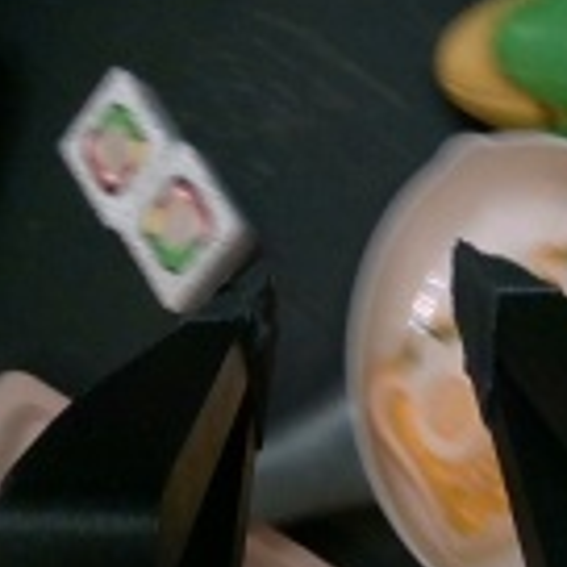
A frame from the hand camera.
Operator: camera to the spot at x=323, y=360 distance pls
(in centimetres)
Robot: It's roughly 26.7 centimetres from the lens.
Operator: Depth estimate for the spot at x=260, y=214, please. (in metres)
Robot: Approximately 0.281 metres.
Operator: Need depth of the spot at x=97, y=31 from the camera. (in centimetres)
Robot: That's 31.3 centimetres.
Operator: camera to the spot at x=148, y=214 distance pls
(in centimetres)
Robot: I'd say 27.8 centimetres.
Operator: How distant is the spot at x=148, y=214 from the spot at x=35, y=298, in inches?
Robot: 2.8 inches
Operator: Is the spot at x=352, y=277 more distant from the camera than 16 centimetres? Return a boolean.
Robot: True
